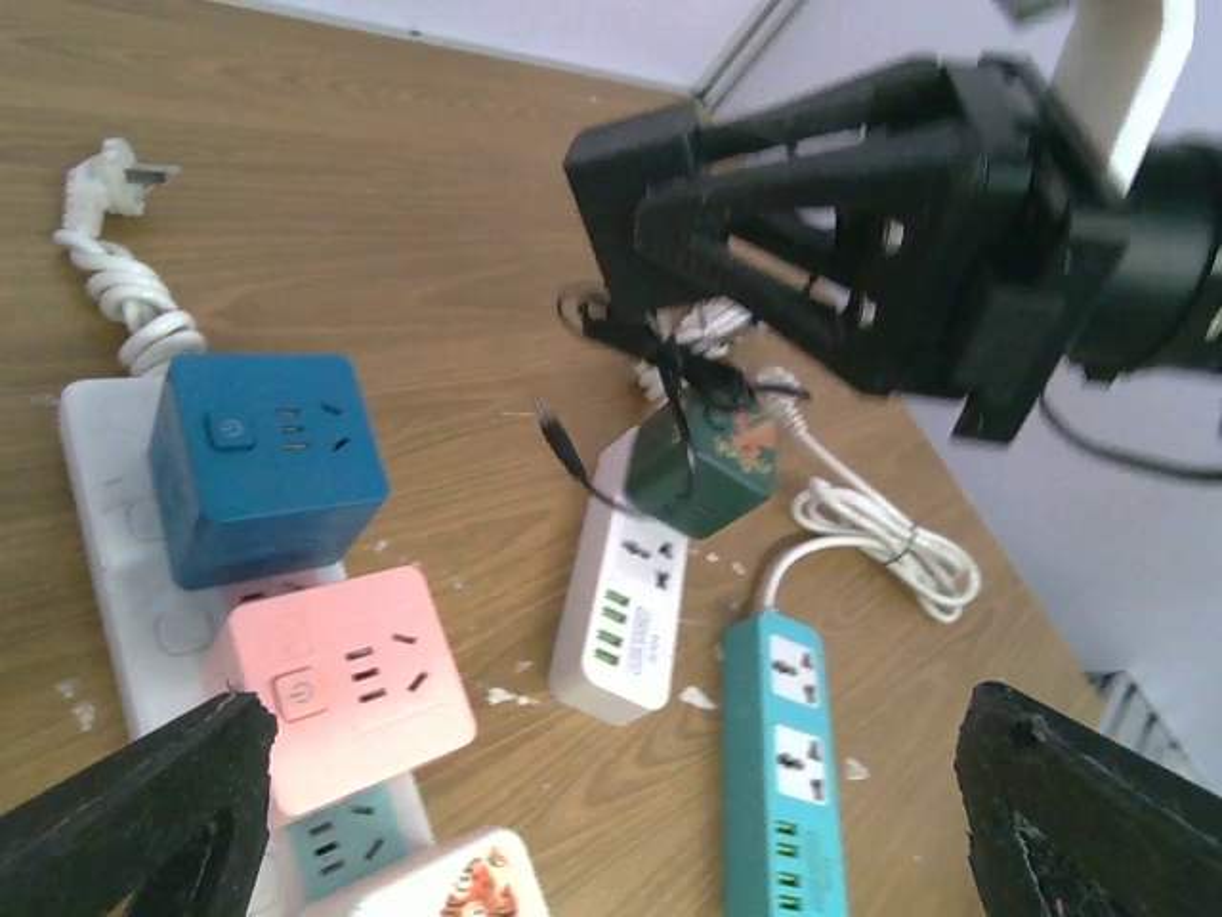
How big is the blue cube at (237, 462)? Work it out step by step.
Actual size ≈ 7.6 cm
Endpoints: (153, 480), (372, 436)
Size in the image = √((372 - 153)² + (480 - 436)²) = 223 px
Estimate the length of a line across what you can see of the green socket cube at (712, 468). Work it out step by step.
Actual size ≈ 7.2 cm
Endpoints: (635, 454), (776, 481)
Size in the image = √((776 - 635)² + (481 - 454)²) = 144 px
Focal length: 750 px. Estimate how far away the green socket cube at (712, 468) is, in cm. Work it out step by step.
Depth = focal length · actual size / size in the image = 750 · 7.2 / 144 = 37.5 cm
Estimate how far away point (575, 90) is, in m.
0.644
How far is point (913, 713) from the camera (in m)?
0.493
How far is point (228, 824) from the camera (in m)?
0.084
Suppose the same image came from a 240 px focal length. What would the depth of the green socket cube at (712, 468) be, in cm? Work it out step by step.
Depth = focal length · actual size / size in the image = 240 · 7.2 / 144 = 12.0 cm
